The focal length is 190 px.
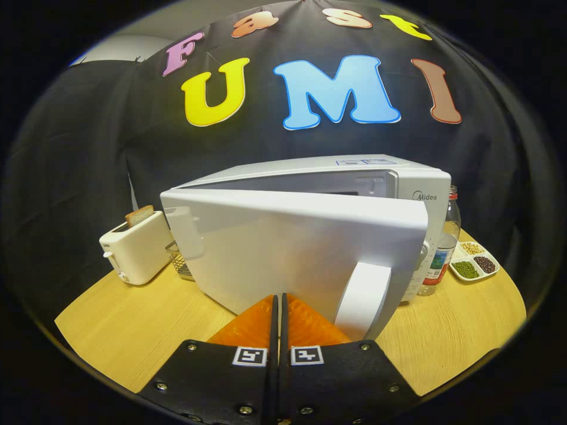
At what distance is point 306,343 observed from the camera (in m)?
0.075

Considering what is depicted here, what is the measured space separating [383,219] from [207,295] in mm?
371

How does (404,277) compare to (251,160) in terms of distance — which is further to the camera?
(251,160)

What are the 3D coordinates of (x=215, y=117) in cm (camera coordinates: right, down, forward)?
(-23.7, -38.7, 57.9)

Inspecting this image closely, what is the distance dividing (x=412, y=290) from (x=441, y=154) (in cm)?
47.7

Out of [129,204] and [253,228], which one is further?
[129,204]

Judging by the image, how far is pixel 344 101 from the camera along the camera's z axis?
447 millimetres

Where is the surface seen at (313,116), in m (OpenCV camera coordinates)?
(0.089, -0.324, 0.498)

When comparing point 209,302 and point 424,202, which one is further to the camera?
point 209,302

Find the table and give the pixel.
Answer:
(135, 330)

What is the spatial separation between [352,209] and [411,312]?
0.281 metres

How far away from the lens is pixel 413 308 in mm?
230

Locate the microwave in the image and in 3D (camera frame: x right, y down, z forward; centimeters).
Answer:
(312, 236), at (1.8, 1.7, 11.7)

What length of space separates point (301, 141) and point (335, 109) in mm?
155

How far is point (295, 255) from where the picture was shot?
0.131 metres

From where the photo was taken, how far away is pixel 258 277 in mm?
169

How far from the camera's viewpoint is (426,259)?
0.195 meters

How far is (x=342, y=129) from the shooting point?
48.8 cm

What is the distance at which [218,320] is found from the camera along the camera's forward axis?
0.268m
